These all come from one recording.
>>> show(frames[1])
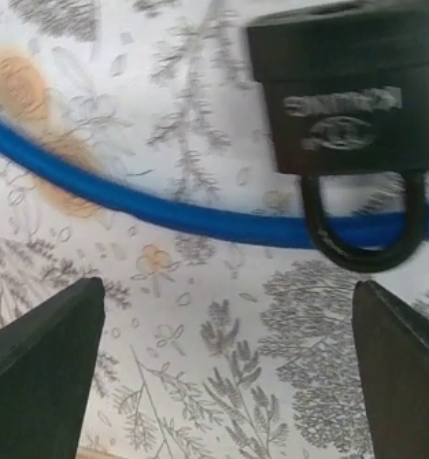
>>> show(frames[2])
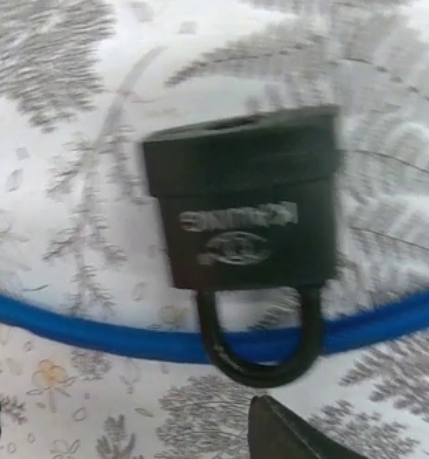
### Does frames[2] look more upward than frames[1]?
Yes.

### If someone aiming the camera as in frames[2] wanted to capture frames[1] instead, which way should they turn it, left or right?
Left.

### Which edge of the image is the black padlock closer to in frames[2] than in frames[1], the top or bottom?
Bottom.

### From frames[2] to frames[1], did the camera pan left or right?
Left.

